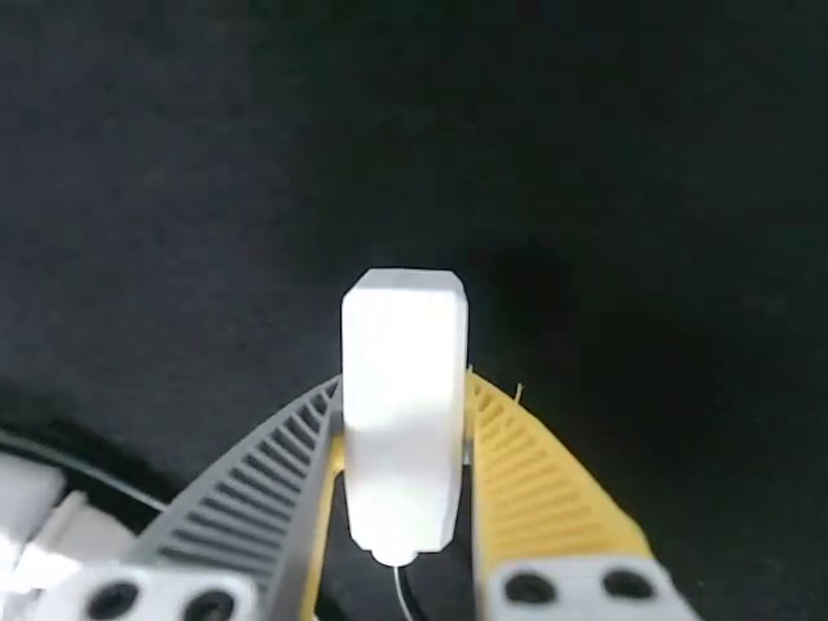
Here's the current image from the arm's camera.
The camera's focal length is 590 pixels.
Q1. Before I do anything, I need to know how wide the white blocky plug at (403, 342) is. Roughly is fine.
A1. Close to 2 centimetres.

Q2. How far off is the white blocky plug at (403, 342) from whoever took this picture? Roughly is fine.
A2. The depth is 10 centimetres.

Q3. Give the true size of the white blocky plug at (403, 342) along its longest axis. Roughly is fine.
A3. Best guess, 6 centimetres.

